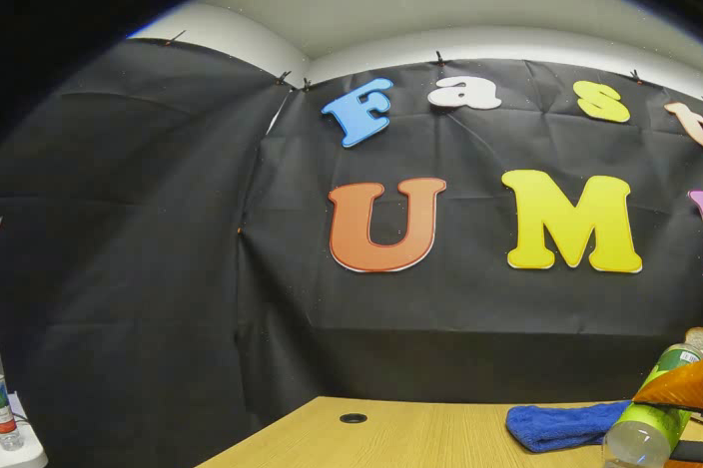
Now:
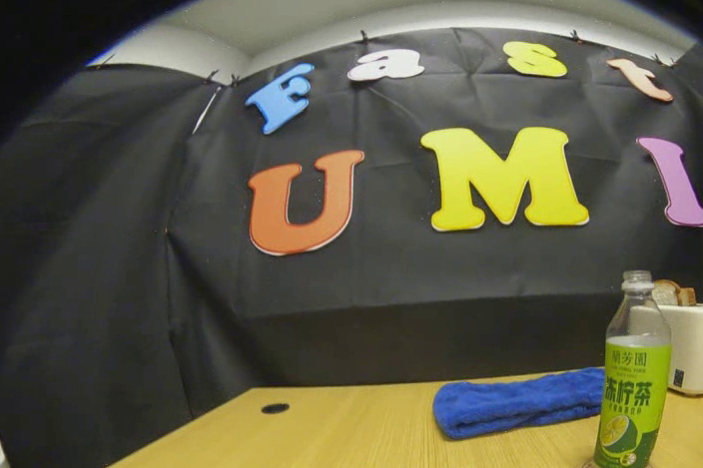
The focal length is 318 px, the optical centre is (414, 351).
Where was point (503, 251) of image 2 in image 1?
[568, 292]
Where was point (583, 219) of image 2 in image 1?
[637, 267]
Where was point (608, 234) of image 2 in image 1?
[657, 282]
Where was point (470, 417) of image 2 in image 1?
[549, 435]
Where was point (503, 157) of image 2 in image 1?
[574, 203]
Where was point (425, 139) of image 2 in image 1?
[506, 177]
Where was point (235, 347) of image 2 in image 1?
[301, 356]
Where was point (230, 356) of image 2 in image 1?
[295, 364]
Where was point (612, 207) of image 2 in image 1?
[662, 256]
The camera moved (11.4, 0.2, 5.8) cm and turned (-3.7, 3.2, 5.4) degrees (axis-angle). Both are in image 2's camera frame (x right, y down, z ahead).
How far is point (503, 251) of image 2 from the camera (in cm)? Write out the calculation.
Match in image 1: (568, 292)
Lens distortion: too large to triangulate
Depth by eye ≈ 59.3 cm
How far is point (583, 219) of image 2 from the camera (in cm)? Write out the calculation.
Match in image 1: (637, 267)
Lens distortion: too large to triangulate
Depth by eye ≈ 55.1 cm
